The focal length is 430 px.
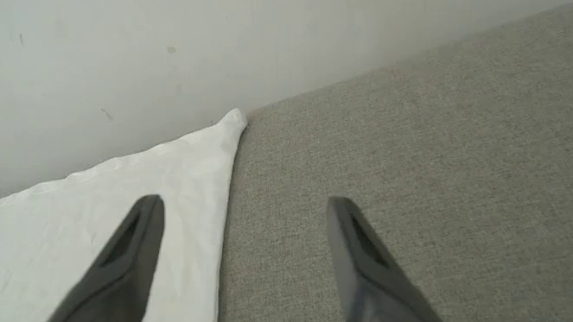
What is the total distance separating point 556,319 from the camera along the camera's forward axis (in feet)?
0.619

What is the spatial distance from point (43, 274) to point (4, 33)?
300 mm

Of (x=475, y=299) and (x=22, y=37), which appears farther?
(x=22, y=37)

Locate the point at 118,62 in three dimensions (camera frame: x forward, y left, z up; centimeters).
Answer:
(47.8, 19.5, 11.4)

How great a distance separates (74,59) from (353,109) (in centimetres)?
33.4

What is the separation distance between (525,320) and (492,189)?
76mm

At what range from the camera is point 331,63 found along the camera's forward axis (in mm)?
489

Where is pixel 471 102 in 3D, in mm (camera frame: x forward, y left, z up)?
(302, -125, 40)

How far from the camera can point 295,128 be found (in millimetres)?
352

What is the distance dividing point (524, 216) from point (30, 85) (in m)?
0.522

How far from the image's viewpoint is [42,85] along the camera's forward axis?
494mm

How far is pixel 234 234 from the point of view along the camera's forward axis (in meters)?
0.281

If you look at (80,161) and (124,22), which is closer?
(124,22)

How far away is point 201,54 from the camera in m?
0.476

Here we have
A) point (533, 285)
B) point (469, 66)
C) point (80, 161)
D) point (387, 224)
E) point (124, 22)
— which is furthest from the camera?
point (80, 161)

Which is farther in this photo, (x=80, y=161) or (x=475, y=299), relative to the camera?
(x=80, y=161)

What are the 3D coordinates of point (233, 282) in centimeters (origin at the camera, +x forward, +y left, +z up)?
(25.5, 3.2, -7.3)

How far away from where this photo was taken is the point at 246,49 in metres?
0.474

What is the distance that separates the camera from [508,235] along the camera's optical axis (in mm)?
223

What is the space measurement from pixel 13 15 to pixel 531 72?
49.5 cm

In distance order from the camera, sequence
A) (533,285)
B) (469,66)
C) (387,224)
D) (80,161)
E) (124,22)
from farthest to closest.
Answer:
(80,161) → (124,22) → (469,66) → (387,224) → (533,285)

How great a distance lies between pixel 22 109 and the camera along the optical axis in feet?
1.680

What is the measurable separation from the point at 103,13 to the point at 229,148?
0.237 m
